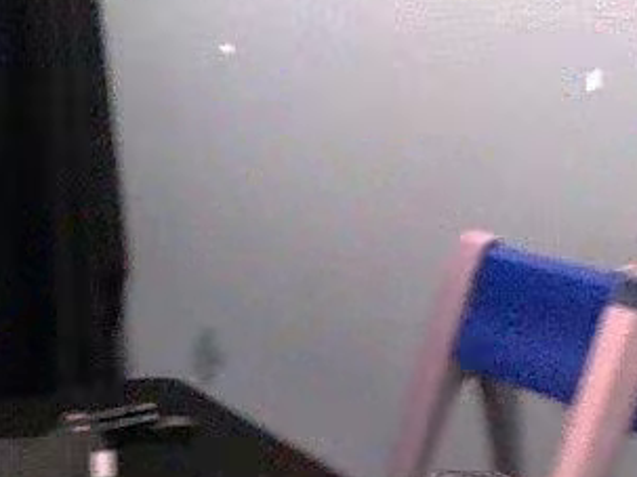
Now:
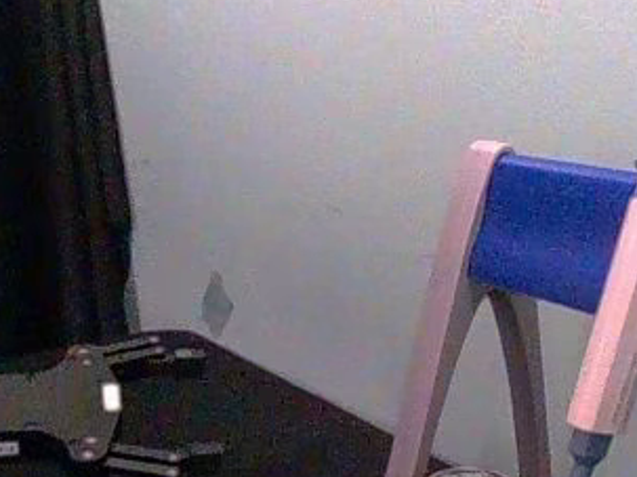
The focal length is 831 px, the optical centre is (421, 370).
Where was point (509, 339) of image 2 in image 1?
[492, 421]
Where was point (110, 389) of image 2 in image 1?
[103, 457]
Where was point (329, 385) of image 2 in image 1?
[314, 445]
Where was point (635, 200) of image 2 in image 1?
[610, 306]
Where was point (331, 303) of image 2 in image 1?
[320, 366]
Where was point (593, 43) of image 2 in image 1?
[580, 140]
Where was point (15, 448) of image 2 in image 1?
out of view
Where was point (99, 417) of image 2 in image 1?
out of view
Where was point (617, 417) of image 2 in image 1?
out of view
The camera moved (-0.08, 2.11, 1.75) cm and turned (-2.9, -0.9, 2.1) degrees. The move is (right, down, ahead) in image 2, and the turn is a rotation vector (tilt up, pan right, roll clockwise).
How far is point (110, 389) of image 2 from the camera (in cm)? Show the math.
Same point in image 1: (103, 457)
Lens distortion: small
Without the rotation = (103, 457) rotated by (2.9, 0.9, -2.1) degrees = (122, 426)
Disparity in y = 426 - 389 = 37 px
Pixels from centre = 426 - 370 = 56 px
Depth = (focal length × move down - pixels from centre × move ahead) / disparity = (831 × 2.11 - 56 × 1.75) / 37 = (1753.41 - 98) / 37 = 1655.41 / 37 = 44.7 cm
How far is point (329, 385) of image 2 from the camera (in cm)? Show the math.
Same point in image 1: (314, 445)
Lens distortion: small
Without the rotation = (314, 445) rotated by (2.9, 0.9, -2.1) degrees = (330, 406)
Disparity in y = 406 - 385 = 21 px
Pixels from centre = 406 - 370 = 36 px
Depth = (focal length × move down - pixels from centre × move ahead) / disparity = (831 × 2.11 - 36 × 1.75) / 21 = (1753.41 - 63) / 21 = 1690.41 / 21 = 80.5 cm
